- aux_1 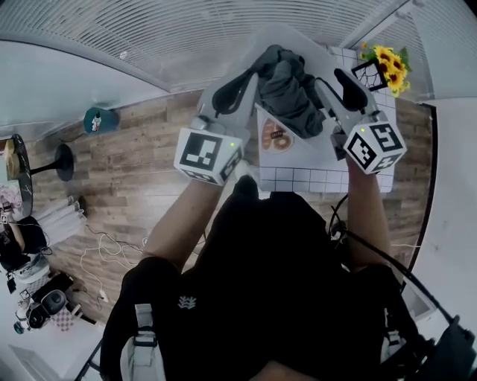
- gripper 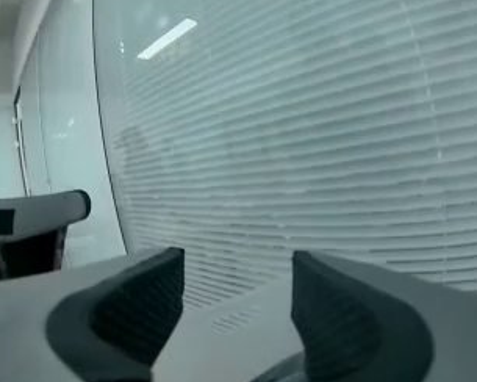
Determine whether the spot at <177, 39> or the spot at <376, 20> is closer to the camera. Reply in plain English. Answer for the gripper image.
Of the spot at <177, 39> and the spot at <376, 20>, the lower depth value goes to the spot at <376, 20>.
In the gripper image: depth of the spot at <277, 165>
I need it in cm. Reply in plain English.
Measured from the camera, the spot at <277, 165> is 44.3 centimetres away.
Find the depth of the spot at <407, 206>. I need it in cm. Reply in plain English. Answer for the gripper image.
By my estimate, the spot at <407, 206> is 33.4 centimetres from the camera.
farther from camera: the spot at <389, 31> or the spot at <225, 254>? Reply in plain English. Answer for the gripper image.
Comparing the spot at <389, 31> with the spot at <225, 254>, the object at greater depth is the spot at <225, 254>.
